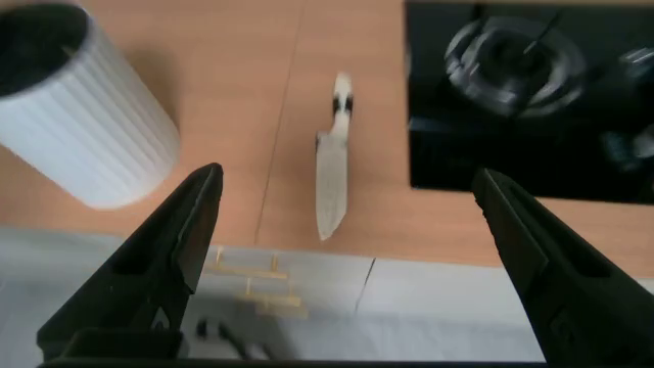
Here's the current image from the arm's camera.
Input: Which one is more in the foreground, the point at (424, 128) or the point at (47, 44)?
Output: the point at (47, 44)
Input: Compared to the point at (1, 130), how much farther from the lens is the point at (153, 48) in cm? Round it.
Output: 30 cm
Input: Next: depth of the point at (598, 60) minus depth of the point at (275, 177). (in cm) Round it.
Output: 8 cm
Input: How far is the point at (321, 108) from me, looking through this camera in cm? Round it.
Output: 50 cm
Input: Length of the straight line joining the point at (321, 108) and the point at (1, 130) in cm? Round it.
Output: 35 cm
